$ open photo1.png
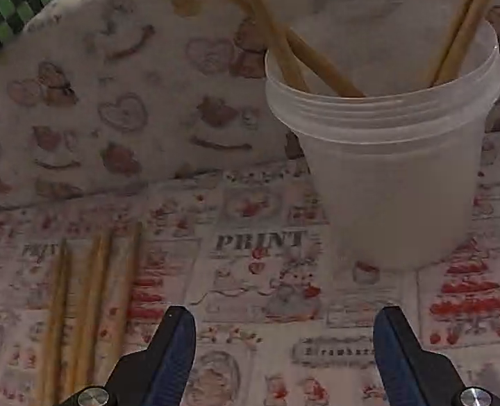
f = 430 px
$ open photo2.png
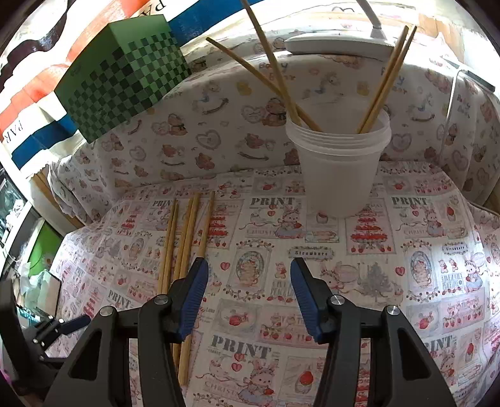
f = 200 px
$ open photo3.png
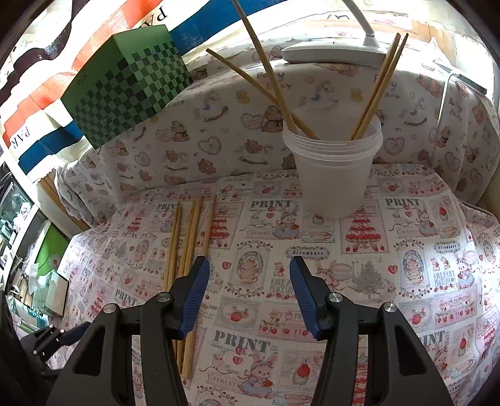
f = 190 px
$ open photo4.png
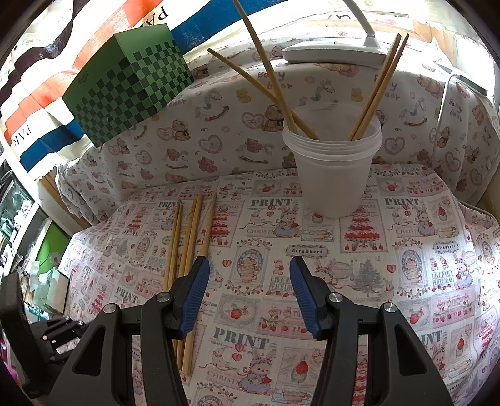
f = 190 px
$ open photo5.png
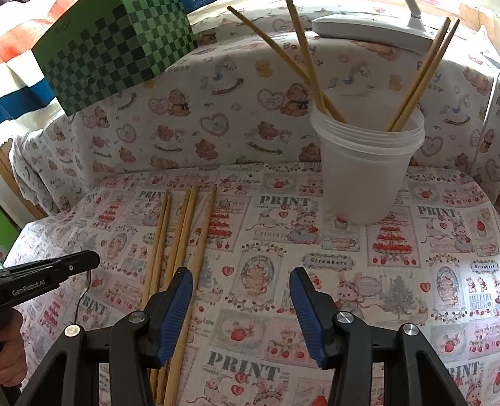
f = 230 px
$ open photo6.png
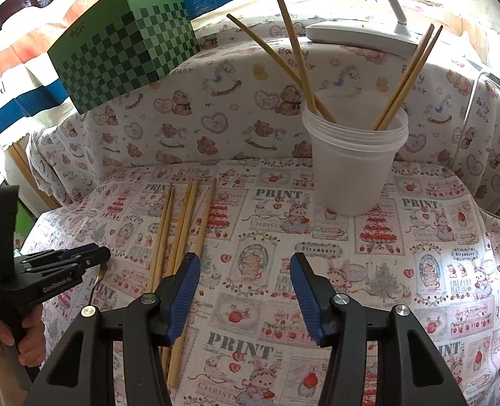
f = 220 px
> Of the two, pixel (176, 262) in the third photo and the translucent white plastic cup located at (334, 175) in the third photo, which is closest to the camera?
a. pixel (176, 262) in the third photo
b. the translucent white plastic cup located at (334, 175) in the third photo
b
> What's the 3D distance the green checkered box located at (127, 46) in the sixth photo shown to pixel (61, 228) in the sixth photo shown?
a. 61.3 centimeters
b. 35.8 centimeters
b
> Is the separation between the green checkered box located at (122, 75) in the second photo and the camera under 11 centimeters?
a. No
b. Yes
a
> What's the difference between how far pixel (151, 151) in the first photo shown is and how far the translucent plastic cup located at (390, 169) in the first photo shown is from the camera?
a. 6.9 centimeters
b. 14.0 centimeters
b
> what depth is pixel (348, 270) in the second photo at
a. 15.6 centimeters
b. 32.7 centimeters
a
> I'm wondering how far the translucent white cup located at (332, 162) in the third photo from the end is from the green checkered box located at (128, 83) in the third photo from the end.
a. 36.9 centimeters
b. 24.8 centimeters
b
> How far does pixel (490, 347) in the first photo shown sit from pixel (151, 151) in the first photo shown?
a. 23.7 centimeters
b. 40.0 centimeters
a
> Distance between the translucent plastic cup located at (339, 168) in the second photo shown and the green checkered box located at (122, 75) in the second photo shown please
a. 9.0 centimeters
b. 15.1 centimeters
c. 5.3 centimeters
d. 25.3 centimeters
d
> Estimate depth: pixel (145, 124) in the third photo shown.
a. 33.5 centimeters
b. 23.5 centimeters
b
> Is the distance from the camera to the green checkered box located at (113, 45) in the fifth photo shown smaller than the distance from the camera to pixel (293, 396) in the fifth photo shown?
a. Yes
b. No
b
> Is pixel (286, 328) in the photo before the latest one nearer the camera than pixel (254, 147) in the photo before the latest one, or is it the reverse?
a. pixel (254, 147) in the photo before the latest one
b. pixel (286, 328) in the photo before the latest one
b
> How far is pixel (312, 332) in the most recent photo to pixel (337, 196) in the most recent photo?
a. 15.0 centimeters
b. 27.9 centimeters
a
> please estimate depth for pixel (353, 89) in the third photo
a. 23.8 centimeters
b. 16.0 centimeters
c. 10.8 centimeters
b
